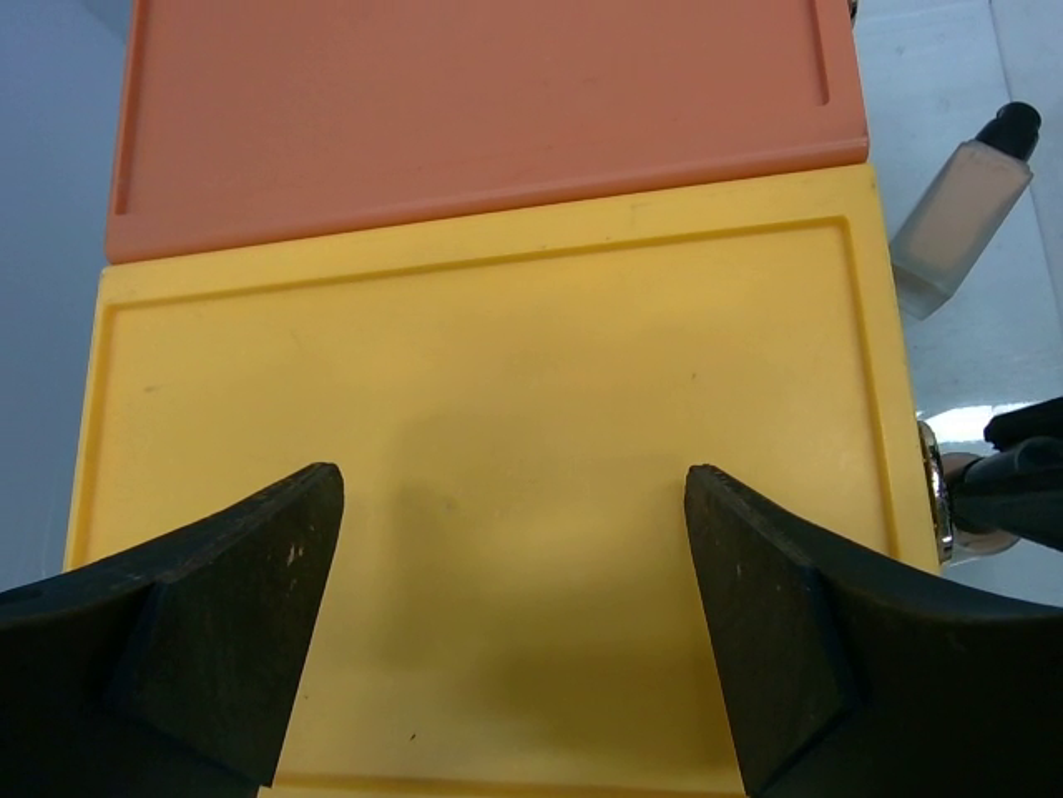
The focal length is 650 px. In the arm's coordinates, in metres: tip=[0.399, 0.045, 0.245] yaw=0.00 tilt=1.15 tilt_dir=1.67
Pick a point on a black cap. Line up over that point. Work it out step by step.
Black cap: at (1010, 130)
Spot straight below the gripper: (530, 490)
Offset right in the picture ≈ 0.186 m
Offset up in the picture ≈ 0.163 m
Picture right, in the arm's axes = (cos(yaw), sin(yaw)) = (cos(0.00), sin(0.00)) = (1.000, 0.000)
Picture up, in the arm's axes = (-sin(yaw), cos(yaw)) = (0.000, 1.000)
Move = offset right * picture right + offset up * picture up = 0.186 * (1.000, 0.000) + 0.163 * (0.000, 1.000) = (0.186, 0.163) m
Goal = tip + move = (0.399, 0.045) + (0.186, 0.163) = (0.585, 0.208) m
Distance to move = sqrt(0.186^2 + 0.163^2) = 0.247 m
Lined up before the move (within 0.02 m)? 0.247 >= 0.02, so no
